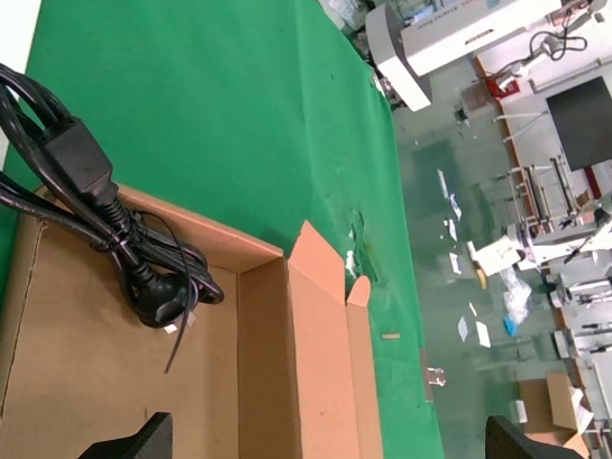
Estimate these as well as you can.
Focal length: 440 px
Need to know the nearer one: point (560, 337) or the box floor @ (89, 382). Going with the box floor @ (89, 382).
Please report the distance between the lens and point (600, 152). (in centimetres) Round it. I'd say 581 cm.
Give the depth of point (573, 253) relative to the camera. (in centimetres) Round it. Looks like 486 cm.
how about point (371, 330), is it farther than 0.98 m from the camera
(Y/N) N
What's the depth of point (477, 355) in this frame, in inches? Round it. Its depth is about 129 in.
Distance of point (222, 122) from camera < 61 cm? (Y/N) Y
